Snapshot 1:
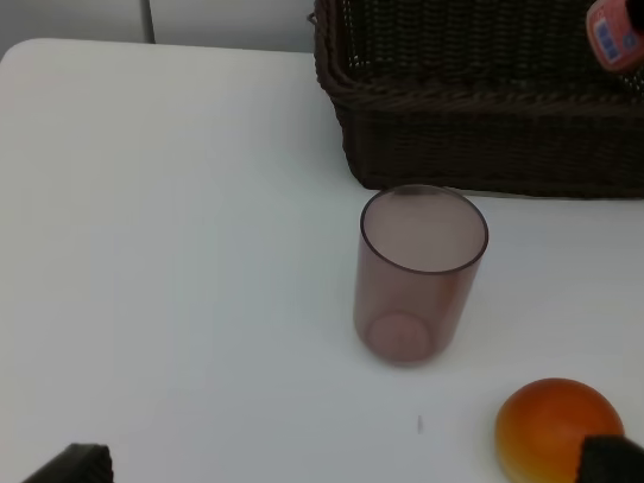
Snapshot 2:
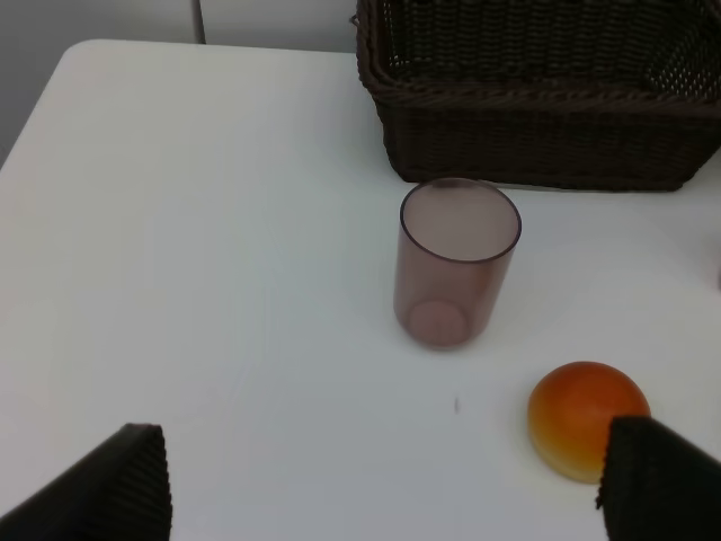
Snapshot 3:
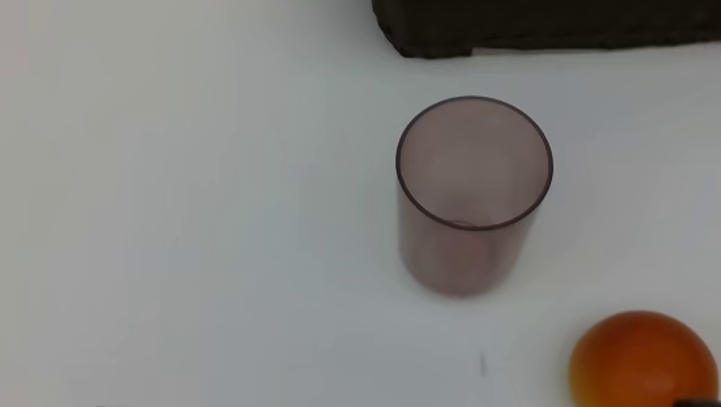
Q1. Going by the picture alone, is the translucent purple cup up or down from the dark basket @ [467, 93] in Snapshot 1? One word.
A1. down

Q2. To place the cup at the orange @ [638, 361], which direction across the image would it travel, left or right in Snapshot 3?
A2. right

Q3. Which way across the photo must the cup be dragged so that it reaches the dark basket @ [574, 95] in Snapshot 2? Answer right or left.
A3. right

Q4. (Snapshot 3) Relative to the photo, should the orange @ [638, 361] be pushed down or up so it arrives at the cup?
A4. up

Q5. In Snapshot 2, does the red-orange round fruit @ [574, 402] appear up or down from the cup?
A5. down

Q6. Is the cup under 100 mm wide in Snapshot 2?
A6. Yes.

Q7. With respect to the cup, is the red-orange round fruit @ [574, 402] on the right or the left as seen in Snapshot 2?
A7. right

